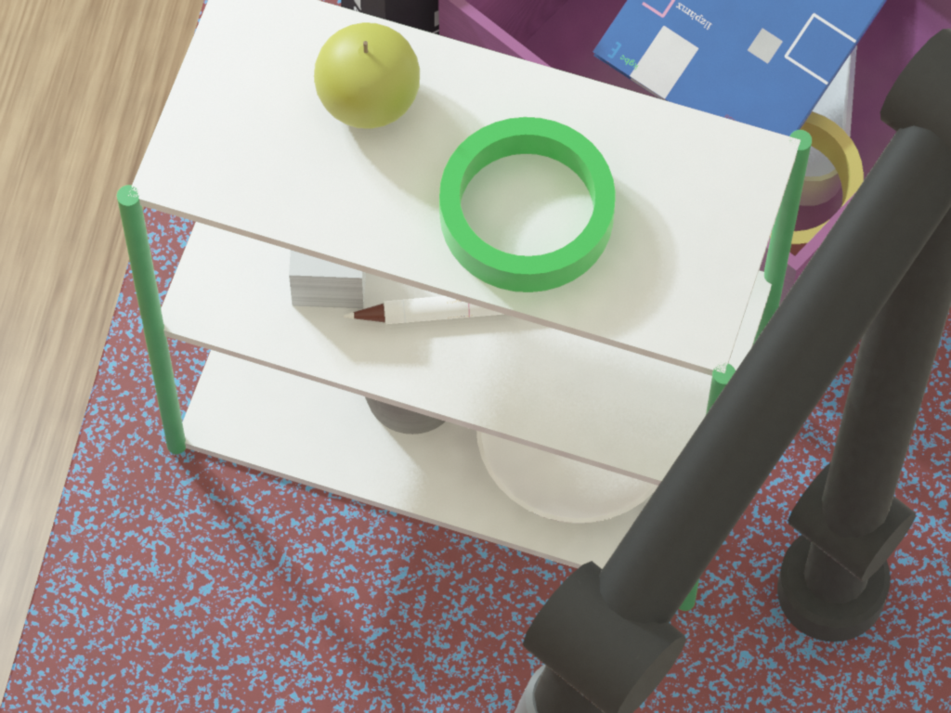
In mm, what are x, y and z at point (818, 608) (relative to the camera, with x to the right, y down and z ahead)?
(220, 161, 2217)

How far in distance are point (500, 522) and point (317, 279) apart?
0.257 metres

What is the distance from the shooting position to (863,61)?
241.6 centimetres

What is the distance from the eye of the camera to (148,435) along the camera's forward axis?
2.302 metres

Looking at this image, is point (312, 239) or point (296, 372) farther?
point (296, 372)

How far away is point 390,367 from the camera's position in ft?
6.945

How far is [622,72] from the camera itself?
230.1 cm

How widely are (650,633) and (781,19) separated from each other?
735mm

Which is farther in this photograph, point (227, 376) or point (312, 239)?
point (227, 376)

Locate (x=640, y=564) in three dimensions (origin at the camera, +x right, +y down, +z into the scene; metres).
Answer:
(0.079, 0.099, 1.650)

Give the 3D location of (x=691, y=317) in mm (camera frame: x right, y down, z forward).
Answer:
(120, -22, 1933)

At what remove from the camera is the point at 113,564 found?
2.265 m

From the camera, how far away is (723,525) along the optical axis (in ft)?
5.418

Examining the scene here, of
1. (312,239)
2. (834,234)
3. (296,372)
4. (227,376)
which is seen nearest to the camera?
(834,234)

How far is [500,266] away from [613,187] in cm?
8.1

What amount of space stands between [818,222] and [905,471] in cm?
18.9

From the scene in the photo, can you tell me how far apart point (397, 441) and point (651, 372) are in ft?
0.791

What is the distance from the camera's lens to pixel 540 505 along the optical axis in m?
2.256

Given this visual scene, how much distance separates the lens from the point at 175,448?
228.8 centimetres

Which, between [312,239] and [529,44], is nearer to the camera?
[312,239]

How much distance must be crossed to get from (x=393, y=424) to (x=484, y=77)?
0.356 meters

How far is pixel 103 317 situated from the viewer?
303.6cm

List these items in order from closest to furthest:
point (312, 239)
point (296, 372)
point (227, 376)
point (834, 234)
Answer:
point (834, 234) → point (312, 239) → point (296, 372) → point (227, 376)
